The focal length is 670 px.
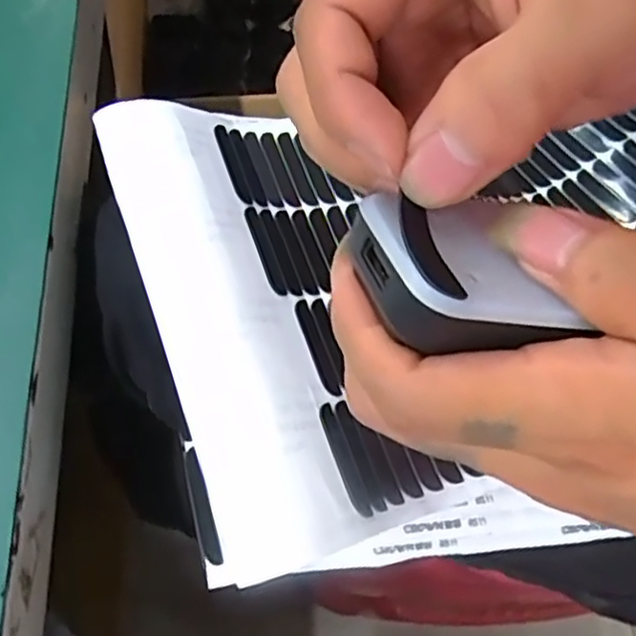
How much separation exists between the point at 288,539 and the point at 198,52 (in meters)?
0.824

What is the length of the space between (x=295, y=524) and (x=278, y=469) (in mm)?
16

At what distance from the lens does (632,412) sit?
15.1 cm

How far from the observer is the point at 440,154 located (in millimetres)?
152

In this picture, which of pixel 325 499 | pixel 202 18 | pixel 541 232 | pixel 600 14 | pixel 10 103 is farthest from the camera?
pixel 202 18

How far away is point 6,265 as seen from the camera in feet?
0.744

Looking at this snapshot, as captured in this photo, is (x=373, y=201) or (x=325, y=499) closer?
(x=373, y=201)

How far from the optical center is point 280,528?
0.209 metres

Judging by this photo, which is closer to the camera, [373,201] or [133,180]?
[373,201]

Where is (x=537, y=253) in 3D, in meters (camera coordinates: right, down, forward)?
(0.049, -0.017, 0.165)

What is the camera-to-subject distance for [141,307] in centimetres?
26.6

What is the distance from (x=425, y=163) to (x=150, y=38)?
0.824m

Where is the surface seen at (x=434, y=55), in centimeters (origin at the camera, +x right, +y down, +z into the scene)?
(3.3, -7.8, 19.3)

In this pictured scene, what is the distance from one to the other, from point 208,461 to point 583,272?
119 mm

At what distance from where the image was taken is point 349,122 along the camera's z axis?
0.151 m

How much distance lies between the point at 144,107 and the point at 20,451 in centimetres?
12.9

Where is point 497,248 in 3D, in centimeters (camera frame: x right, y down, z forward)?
(4.2, -1.9, 17.1)

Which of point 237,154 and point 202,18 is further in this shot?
point 202,18

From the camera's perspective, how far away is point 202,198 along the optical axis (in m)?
0.238

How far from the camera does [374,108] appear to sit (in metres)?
0.149

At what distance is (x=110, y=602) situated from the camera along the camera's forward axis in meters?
0.923

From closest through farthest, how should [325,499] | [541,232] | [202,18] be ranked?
1. [541,232]
2. [325,499]
3. [202,18]

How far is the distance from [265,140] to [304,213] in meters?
0.038
